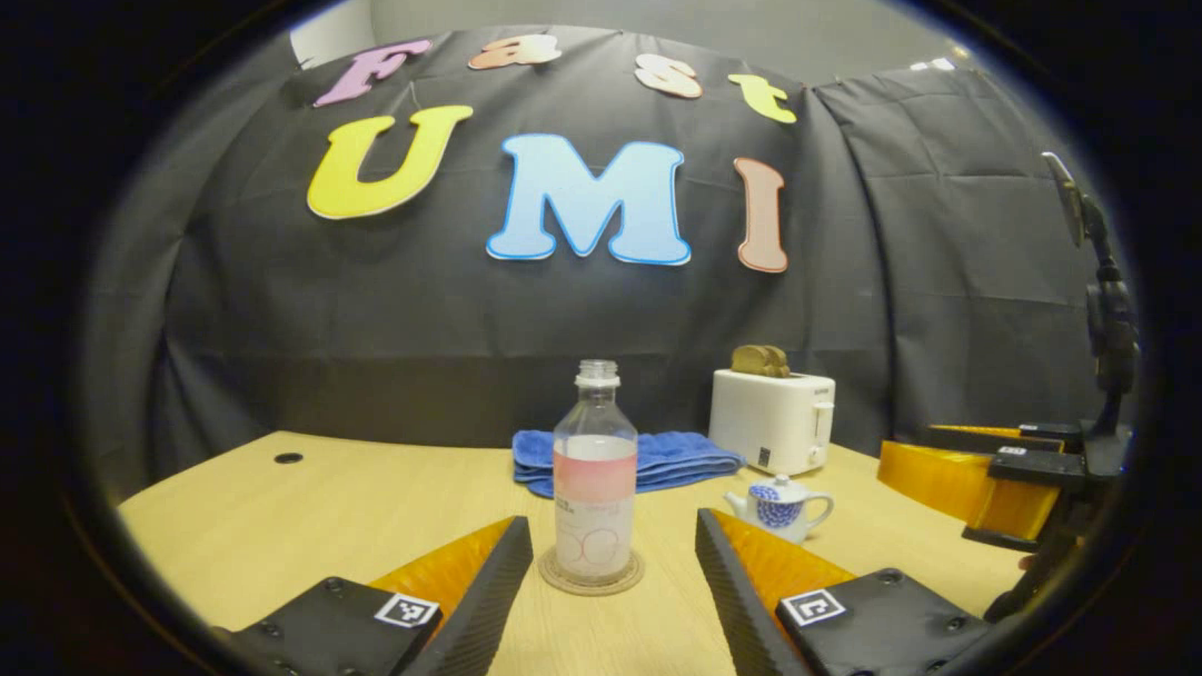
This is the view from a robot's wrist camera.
### Down or up in the picture: which way must the blue towel @ (681, 459) go to end up at the round coaster @ (583, 587)?
down

### In the picture, is the white toaster @ (770, 415) further left or further right than the round coaster @ (583, 587)?
right

### does moving the white teapot @ (770, 509) to the blue towel @ (681, 459) mean bringing it closer to the camera or farther from the camera?
farther

### Toward the white toaster @ (770, 415): does the bottle @ (597, 439) go closer to the camera or farther from the camera?
farther

### Along the camera's depth axis, is the round coaster @ (583, 587) closer or farther than the white toaster @ (770, 415)?
closer

### in the image, relative to the round coaster @ (583, 587), is the white teapot @ (770, 509) left or right?
right

### Would a 10 cm gap between the fingers be too small for the bottle @ (597, 439)?
no

